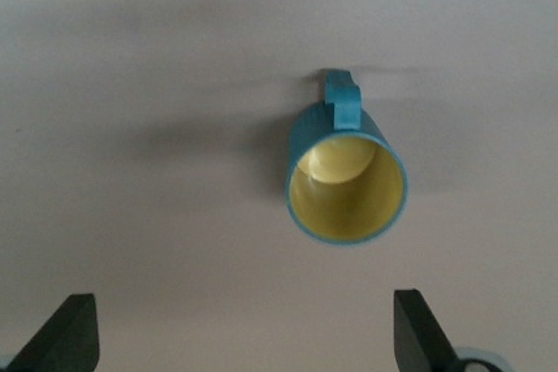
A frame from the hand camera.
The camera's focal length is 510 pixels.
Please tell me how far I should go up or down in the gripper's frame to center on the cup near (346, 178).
Move 1.0 in down.
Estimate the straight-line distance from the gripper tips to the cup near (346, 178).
The cup near (346, 178) is 10.6 in away.
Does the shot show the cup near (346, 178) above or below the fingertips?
The cup near (346, 178) appears above the fingertips in the shot.
